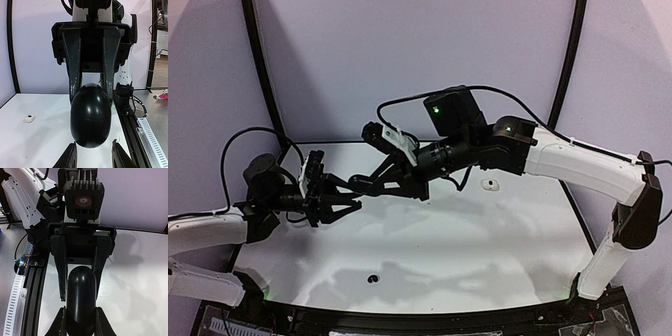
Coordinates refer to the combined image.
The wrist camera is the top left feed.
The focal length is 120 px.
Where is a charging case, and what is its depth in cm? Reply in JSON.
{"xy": [90, 115], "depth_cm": 6.4}
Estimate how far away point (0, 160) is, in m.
0.29
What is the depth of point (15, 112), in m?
0.58
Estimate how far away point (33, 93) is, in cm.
87.4
